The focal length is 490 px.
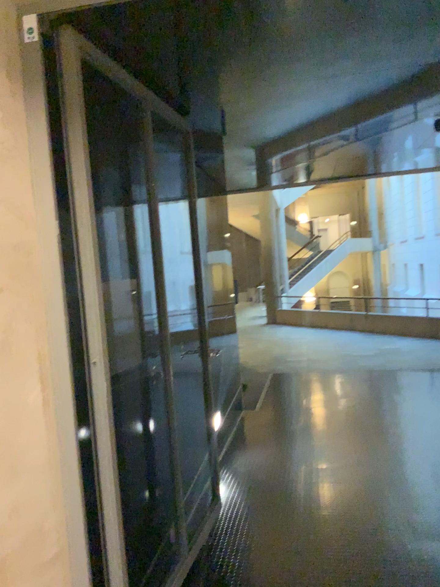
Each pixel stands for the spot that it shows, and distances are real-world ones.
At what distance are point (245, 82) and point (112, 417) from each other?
180 centimetres

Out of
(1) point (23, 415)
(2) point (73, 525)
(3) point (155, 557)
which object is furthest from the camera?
(3) point (155, 557)

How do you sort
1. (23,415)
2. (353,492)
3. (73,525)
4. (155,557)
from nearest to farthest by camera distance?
(23,415) < (73,525) < (155,557) < (353,492)

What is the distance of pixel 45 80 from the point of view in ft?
5.65

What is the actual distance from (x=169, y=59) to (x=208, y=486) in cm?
272

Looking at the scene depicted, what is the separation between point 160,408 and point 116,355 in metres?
0.50

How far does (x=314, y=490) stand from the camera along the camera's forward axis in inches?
138

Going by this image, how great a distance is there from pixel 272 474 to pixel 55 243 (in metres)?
2.88

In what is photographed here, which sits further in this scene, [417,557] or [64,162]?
[417,557]

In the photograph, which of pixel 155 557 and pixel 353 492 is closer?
pixel 155 557

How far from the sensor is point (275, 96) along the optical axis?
267 cm

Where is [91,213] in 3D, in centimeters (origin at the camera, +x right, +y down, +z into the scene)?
(-48, -28, 184)

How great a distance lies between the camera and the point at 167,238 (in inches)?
119

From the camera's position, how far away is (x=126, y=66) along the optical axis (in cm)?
213

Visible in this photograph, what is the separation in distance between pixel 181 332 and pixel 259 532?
4.30 ft

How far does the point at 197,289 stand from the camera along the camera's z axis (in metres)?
3.13

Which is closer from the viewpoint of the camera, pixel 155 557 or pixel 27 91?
pixel 27 91

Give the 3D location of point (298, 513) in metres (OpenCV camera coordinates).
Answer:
(0.52, 1.50, 3.23)

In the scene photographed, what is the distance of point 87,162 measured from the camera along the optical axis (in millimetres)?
1834

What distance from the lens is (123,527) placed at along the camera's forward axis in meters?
2.49

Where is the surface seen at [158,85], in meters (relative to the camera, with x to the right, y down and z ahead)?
(-0.30, -1.00, 2.41)

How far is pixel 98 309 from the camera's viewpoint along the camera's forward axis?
184cm

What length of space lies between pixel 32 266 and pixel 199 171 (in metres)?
1.70
